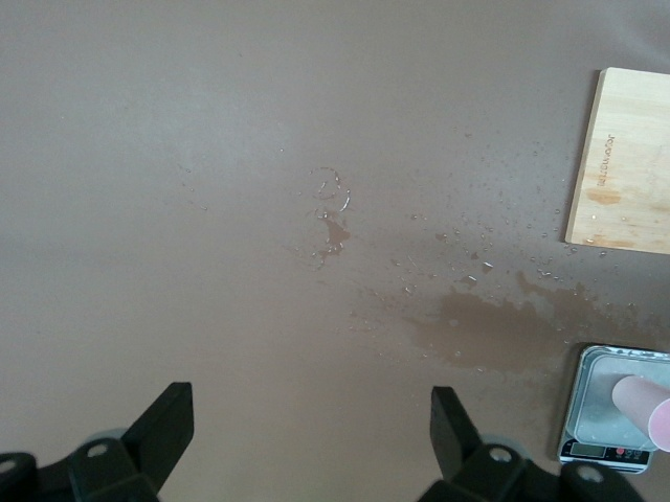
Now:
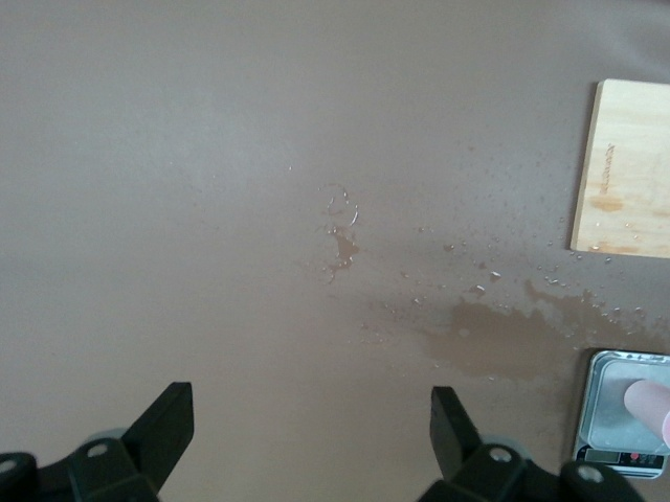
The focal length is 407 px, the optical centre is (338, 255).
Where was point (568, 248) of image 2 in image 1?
[563, 240]
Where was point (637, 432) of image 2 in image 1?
[623, 427]
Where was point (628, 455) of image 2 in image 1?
[614, 450]
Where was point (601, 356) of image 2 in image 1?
[591, 350]
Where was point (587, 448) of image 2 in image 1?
[573, 442]
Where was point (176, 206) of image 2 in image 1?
[164, 186]
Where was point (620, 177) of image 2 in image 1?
[618, 169]
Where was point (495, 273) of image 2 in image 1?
[488, 264]
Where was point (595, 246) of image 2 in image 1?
[590, 239]
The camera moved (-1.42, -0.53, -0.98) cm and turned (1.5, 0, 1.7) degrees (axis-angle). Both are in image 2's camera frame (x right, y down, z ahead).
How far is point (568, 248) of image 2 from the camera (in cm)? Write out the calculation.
In image 1: (563, 240)
Lens distortion: small
With the camera's turn undone = (563, 240) rotated by (-1.5, 0, -1.7) degrees = (562, 244)
Parallax in x = 562 − 568 = -6 px, too small to triangulate
Estimated depth ≈ 60.0 cm
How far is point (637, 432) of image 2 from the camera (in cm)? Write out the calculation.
In image 1: (623, 427)
Lens distortion: small
With the camera's turn undone = (623, 427) rotated by (-1.5, 0, -1.7) degrees = (631, 431)
Parallax in x = 631 − 637 = -6 px, too small to triangulate
Estimated depth ≈ 60.2 cm
